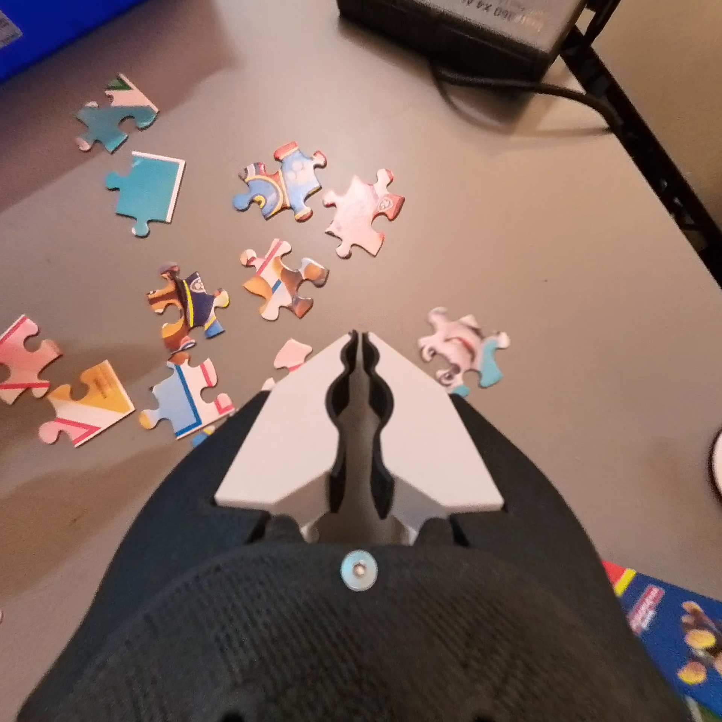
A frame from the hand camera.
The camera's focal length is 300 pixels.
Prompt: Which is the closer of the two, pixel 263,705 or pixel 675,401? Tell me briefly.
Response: Pixel 263,705 is nearer the lens.

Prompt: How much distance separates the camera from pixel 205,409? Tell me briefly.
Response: 16.8cm or so.

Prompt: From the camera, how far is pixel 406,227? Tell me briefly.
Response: About 17.5cm.

